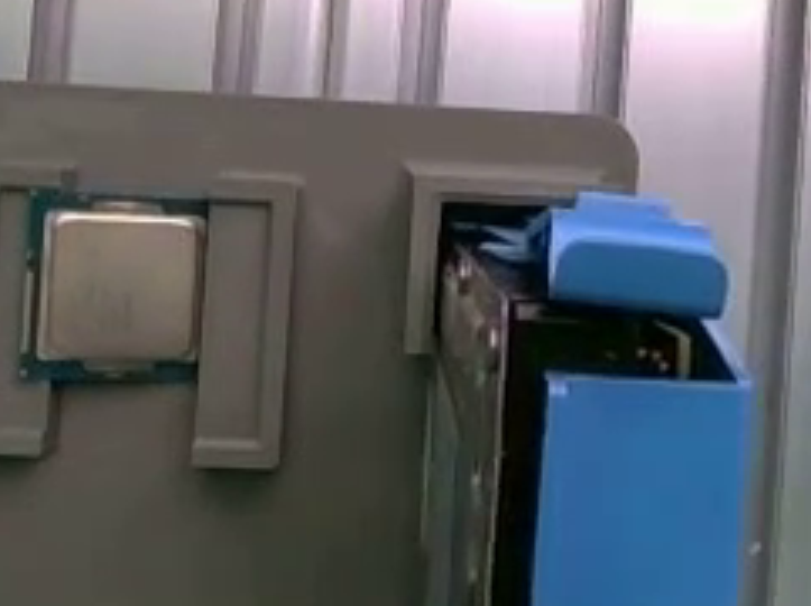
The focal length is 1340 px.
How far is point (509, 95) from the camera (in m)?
0.287
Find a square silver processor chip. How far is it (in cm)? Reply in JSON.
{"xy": [119, 271], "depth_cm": 26.5}
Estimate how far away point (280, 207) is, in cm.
26.8
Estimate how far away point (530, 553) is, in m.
0.125
